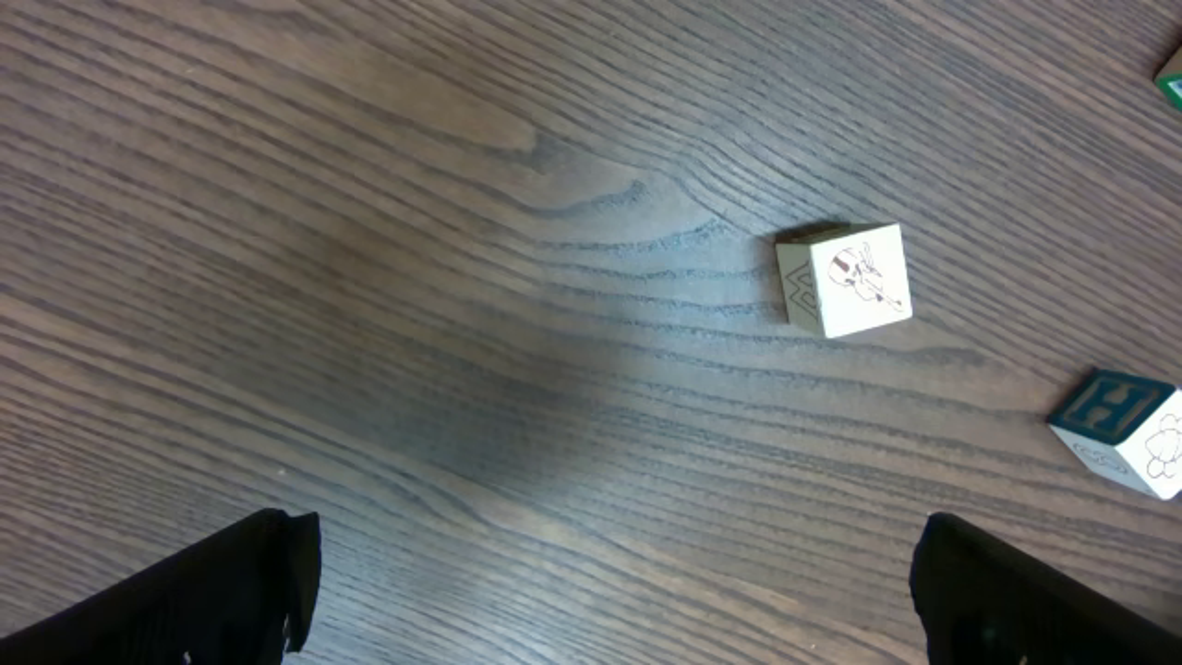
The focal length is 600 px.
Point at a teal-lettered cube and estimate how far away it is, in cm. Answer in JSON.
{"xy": [1118, 418], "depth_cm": 21.6}
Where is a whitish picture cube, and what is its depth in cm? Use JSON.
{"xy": [843, 266], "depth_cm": 18.8}
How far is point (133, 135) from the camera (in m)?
0.190
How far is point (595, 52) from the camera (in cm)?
20.0
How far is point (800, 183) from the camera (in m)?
0.213
